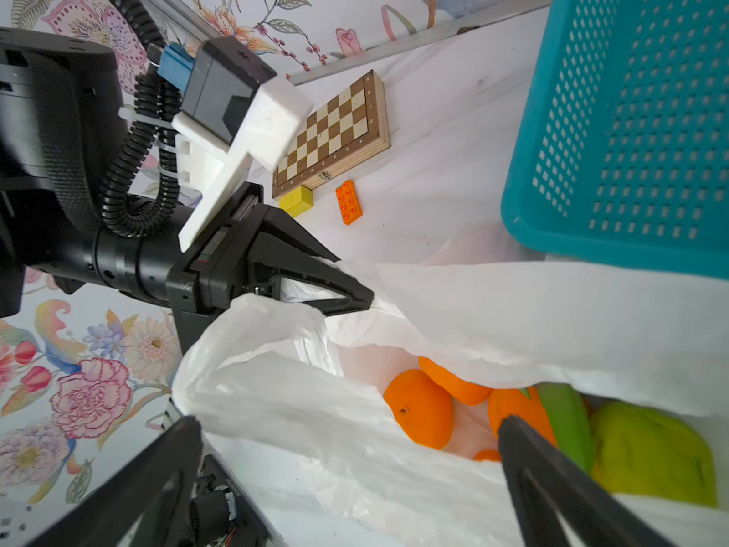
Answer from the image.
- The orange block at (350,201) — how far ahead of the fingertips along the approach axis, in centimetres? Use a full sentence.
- Depth-wise, along the approach, the orange block at (350,201) lies in front of the fingers by 40 centimetres.
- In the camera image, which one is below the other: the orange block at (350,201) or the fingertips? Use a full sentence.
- In the camera image, the fingertips are below the orange block at (350,201).
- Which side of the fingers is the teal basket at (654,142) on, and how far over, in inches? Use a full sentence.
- The off-center distance of the teal basket at (654,142) from the gripper centerline is 11 inches to the right.
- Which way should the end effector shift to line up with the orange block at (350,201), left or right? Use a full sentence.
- To reach the orange block at (350,201), the hand has to go right.
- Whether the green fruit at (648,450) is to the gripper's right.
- yes
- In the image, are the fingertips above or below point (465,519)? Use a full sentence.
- The fingertips appear above point (465,519) in the image.
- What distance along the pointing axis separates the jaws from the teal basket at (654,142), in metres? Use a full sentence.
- Along the gripper's pointing direction, the teal basket at (654,142) lies ahead of the fingertips by 0.22 metres.
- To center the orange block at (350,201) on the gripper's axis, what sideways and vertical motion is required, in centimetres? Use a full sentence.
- The gripper should go 1 centimetre to the right and 5 centimetres down.
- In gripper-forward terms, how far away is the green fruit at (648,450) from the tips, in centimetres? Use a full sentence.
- Counting only the direction the gripper points, the green fruit at (648,450) is ahead of the jaw tips by 7 centimetres.
